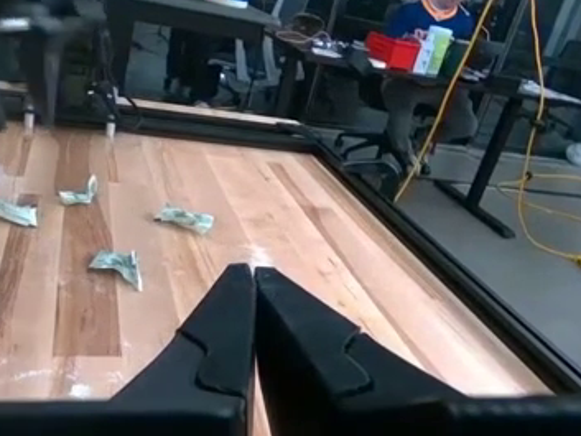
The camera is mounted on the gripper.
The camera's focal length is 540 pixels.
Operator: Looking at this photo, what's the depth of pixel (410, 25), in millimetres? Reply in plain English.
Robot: Seen from the camera, pixel (410, 25) lies at a depth of 2617 millimetres.
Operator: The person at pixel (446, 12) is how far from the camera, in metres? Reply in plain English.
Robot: The person at pixel (446, 12) is at a depth of 2.595 metres.
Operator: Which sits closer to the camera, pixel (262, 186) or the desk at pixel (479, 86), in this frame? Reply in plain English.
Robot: Between pixel (262, 186) and the desk at pixel (479, 86), the one that comes first in depth is pixel (262, 186).
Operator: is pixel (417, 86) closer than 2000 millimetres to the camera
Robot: no
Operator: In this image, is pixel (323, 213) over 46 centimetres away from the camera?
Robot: yes
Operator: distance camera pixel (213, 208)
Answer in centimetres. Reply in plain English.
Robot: Along the camera's viewing axis, pixel (213, 208) is 57.2 centimetres out.
